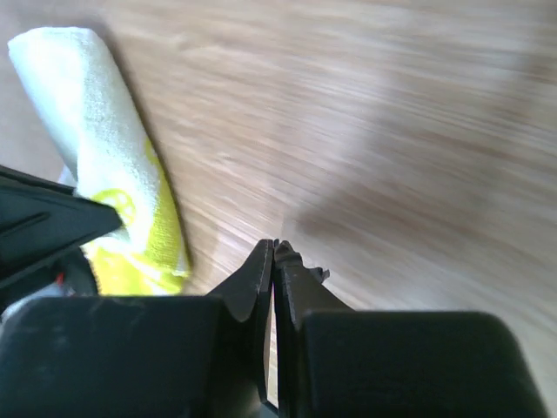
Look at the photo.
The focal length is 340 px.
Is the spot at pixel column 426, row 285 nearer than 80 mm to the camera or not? no
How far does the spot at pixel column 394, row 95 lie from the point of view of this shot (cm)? roughly 10.6 cm
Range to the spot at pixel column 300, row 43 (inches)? roughly 4.6 in
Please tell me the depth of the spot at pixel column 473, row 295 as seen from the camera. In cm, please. roughly 11.6 cm
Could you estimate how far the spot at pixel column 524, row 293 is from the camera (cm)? roughly 10.6 cm
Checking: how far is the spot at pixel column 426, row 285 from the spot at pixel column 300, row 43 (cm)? roughly 9.8 cm
